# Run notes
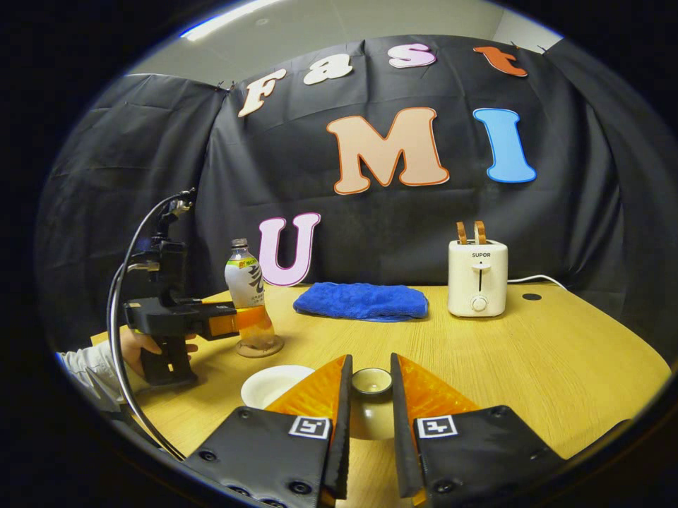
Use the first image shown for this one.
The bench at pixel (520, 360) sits 0.210 m from the camera.
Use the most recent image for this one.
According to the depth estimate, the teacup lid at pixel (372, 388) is 0.111 m from the camera.
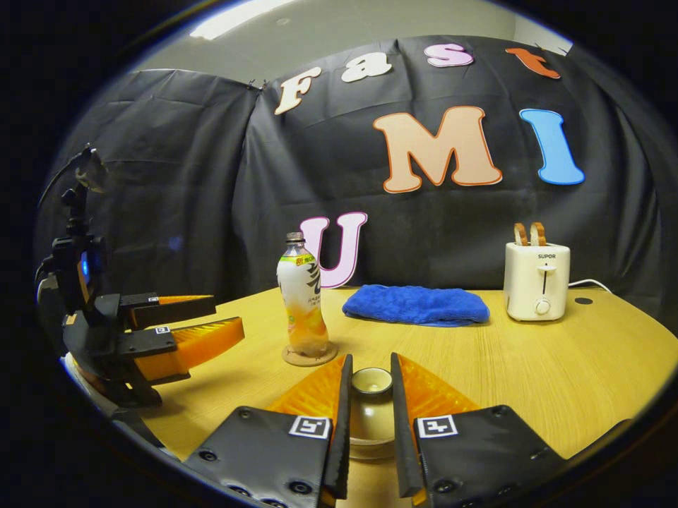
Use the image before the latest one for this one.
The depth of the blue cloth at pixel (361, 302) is 0.540 m.
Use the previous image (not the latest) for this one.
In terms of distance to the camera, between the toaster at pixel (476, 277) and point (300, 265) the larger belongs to point (300, 265).
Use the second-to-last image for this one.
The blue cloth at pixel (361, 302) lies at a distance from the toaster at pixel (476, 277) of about 0.282 m.
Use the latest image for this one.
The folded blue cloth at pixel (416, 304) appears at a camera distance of 0.477 m.
